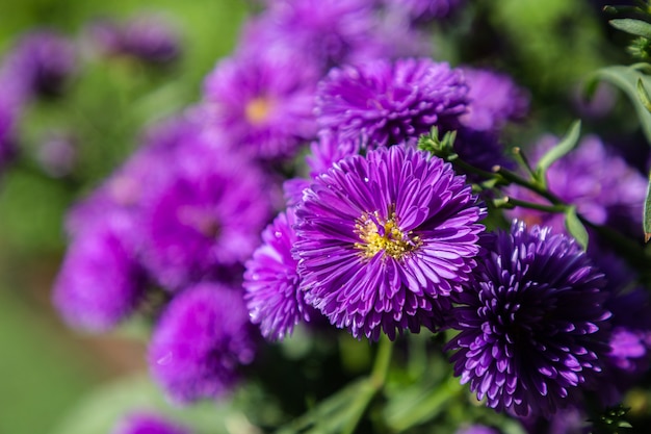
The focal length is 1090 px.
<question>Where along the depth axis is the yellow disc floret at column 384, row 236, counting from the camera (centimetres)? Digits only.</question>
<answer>18.9</answer>
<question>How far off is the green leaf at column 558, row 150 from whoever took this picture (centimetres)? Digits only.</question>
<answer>21.5</answer>
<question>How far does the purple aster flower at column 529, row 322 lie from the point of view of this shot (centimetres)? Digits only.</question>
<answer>18.9</answer>
